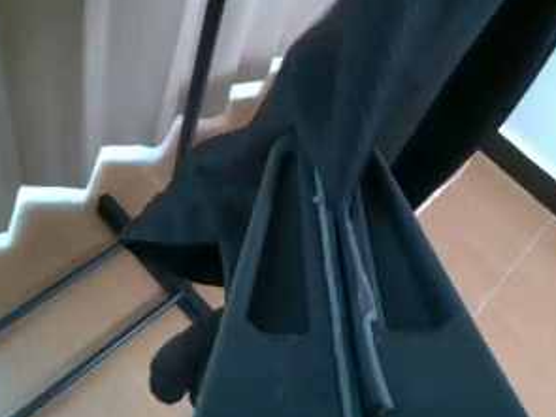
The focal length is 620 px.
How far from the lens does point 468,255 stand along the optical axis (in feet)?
5.010

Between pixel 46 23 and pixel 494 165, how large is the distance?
1.274 m

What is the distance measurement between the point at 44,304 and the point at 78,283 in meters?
0.076

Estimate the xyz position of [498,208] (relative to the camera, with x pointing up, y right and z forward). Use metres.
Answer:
(0.003, 0.591, 1.640)

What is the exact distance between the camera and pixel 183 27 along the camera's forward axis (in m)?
1.131

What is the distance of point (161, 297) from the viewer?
1275 mm

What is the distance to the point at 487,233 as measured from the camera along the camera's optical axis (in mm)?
1581

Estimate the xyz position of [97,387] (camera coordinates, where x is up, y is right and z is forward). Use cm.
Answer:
(-32.9, -33.5, 114.6)

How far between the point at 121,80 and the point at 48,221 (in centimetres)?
34.9

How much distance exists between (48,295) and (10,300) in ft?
0.227

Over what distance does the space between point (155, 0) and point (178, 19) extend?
0.218ft

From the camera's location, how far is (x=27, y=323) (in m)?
1.174

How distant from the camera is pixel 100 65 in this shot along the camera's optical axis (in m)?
1.089

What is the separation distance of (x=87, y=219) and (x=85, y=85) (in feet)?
1.181

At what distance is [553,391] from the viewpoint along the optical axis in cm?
137.6

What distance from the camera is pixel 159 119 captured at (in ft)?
4.412

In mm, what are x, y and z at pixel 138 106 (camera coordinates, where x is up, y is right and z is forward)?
(216, -293, 1273)

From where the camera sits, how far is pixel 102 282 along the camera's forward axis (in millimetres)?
1259
